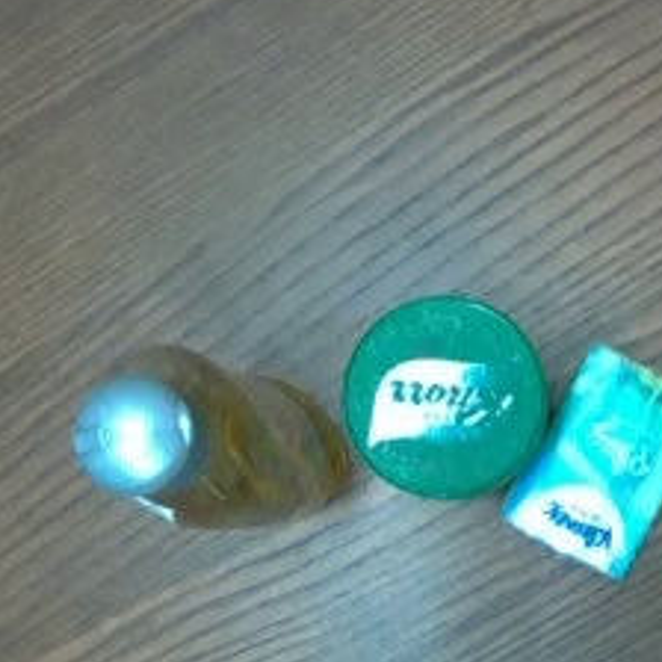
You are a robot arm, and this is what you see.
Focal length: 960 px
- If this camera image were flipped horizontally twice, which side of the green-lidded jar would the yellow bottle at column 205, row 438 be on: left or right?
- Left.
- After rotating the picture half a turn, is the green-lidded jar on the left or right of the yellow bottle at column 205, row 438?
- Left.
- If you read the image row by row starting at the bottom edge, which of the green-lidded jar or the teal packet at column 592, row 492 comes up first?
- The teal packet.
